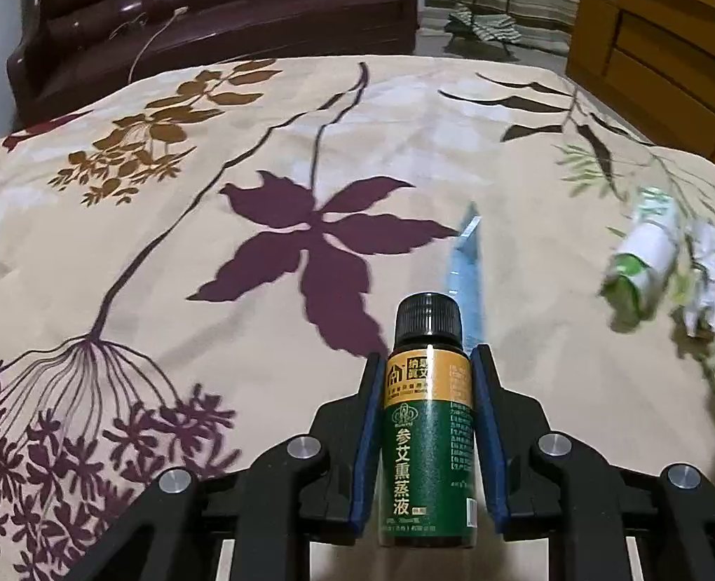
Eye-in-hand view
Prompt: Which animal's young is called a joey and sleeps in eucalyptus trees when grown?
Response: The koala

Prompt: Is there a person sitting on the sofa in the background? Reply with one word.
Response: No

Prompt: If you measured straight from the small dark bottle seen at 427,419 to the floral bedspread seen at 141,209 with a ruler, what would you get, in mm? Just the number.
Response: 219

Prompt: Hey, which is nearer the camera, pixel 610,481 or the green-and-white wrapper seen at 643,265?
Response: pixel 610,481

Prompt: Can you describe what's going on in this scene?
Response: A black two-fingered gripper is holding a small bottle with a dark cap and a green and yellow label over a cream cloth printed with leaves and flowers. A light blue strip-like item lies behind the bottle, and a rolled green-and-white item and something white and crumpled sit to the right. A dark reddish-brown seat and a piece of brown wooden furniture can be seen in the background.

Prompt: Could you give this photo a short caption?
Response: Gripper holding a small green-labelled bottle

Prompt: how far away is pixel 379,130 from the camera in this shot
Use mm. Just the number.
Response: 271

